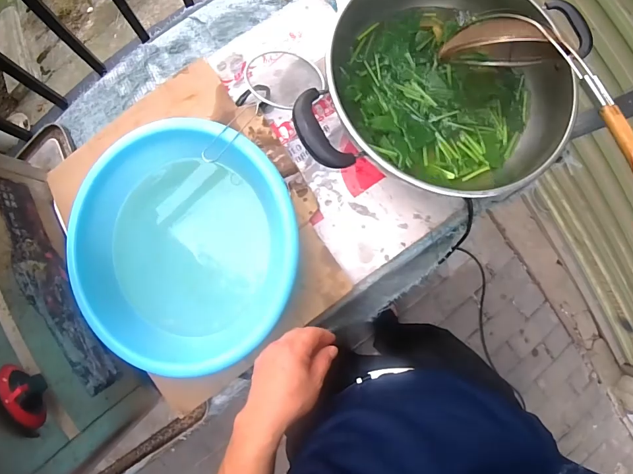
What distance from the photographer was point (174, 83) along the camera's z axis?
2.108ft

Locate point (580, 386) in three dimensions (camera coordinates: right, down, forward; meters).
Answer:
(1.148, 0.697, 1.450)

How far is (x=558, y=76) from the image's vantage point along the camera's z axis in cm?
46.1

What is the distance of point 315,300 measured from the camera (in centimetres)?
62.6

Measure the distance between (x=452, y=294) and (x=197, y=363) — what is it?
1153 mm

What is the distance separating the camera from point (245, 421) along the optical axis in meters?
0.431

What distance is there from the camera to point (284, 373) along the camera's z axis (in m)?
0.440

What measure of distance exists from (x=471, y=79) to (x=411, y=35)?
0.375ft

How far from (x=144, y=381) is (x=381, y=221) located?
471 mm

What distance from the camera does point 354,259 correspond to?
648 mm

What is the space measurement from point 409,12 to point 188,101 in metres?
0.385

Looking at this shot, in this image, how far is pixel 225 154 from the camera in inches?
21.38

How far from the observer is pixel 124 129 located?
643mm

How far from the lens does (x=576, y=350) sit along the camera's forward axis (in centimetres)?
145.6

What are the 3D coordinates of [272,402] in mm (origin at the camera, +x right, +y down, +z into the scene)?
(-57, 184, 430)

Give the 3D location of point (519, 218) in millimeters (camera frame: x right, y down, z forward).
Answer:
(799, -74, 1466)

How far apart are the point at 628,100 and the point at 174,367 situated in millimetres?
745
